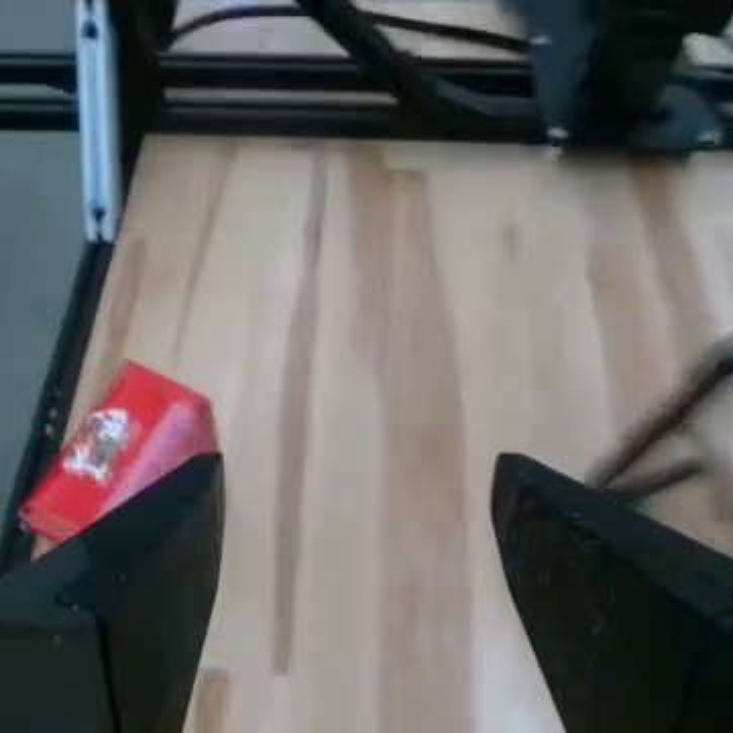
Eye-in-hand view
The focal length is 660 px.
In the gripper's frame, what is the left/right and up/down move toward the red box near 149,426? Left by 0.07 meters and down by 0.06 meters.
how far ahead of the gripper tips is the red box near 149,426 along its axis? Roughly 0.14 meters.
